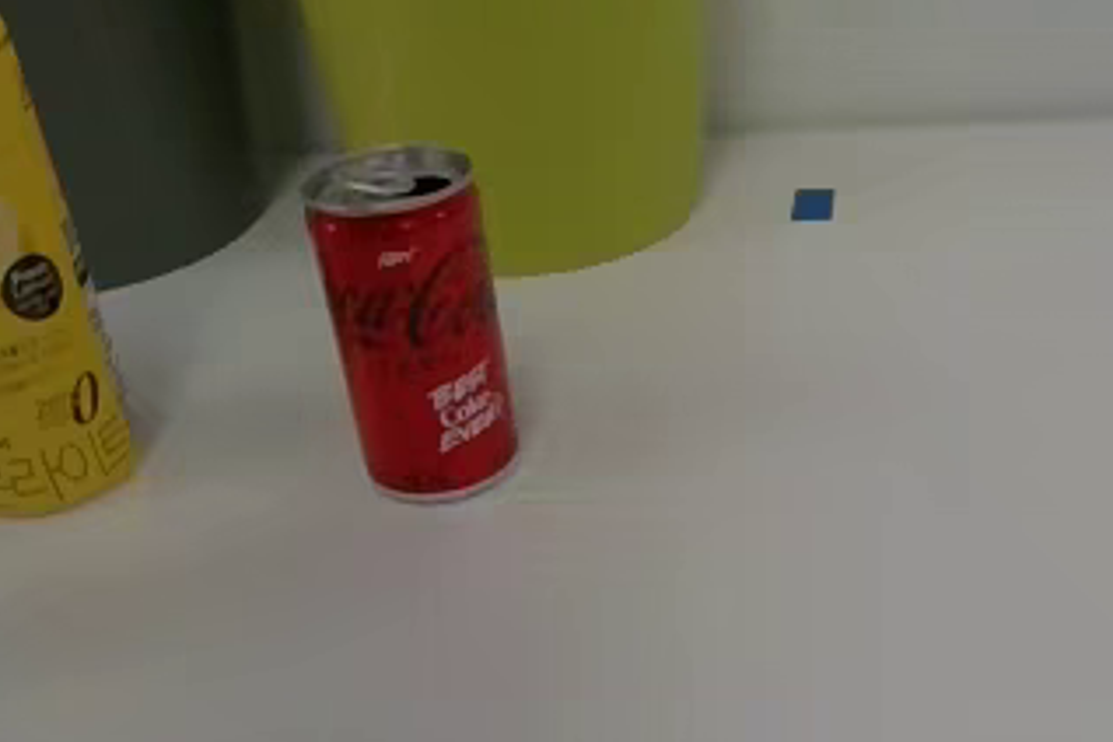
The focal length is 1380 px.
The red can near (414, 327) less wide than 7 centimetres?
yes

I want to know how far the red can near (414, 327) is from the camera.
414 millimetres

